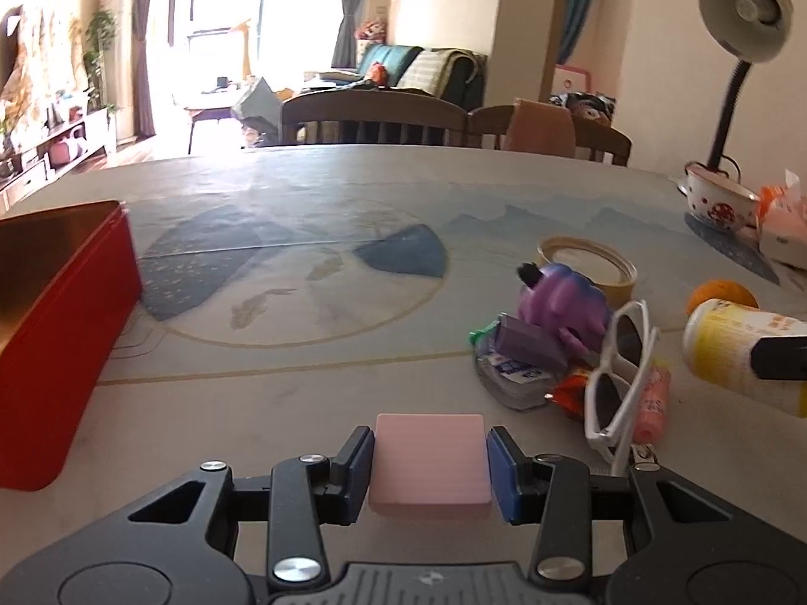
[request] After trading the spots of the pink block located at <429, 467> and the purple toy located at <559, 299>, which way would the purple toy have moved in the picture, left or right?
[reply] left
[request] If you stood in front of the camera looking at it, would the purple toy be on your right?
[reply] no
[request] A rope from the camera is just long enough to reach the purple toy. Would it reach the pink block located at <429, 467> too?
[reply] yes
